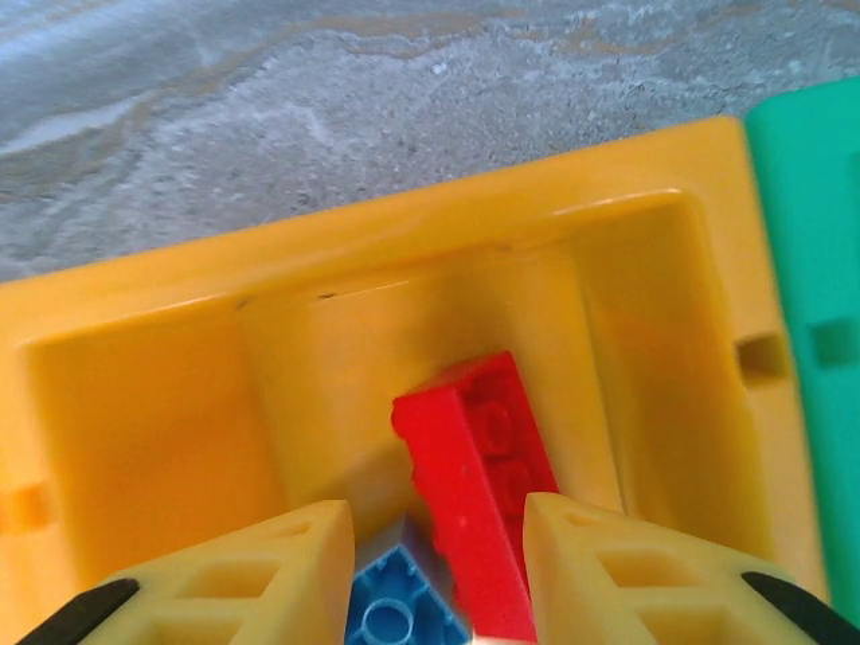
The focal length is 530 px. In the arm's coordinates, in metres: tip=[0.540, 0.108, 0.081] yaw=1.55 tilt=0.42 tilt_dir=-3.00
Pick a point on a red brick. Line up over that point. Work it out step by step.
Red brick: pixel (476, 469)
Spot straight below the gripper: (445, 470)
Gap right in the image: about 0.007 m
Gap up in the image: about 0.001 m
Image right, in the arm's axes = (cos(yaw), sin(yaw)) = (cos(1.55), sin(1.55)) = (0.021, 1.000)
Image up, in the arm's axes = (-sin(yaw), cos(yaw)) = (-1.000, 0.021)
Move = gap right * image right + gap up * image up = 0.007 * (0.021, 1.000) + 0.001 * (-1.000, 0.021) = (-0.001, 0.007) m
New position = tip + move = (0.540, 0.108) + (-0.001, 0.007) = (0.539, 0.115) m
Distance to move = sqrt((-0.001)^2 + 0.007^2) = 0.007 m
Lined up before moving (within 0.02 m)? 0.007 < 0.02, so yes
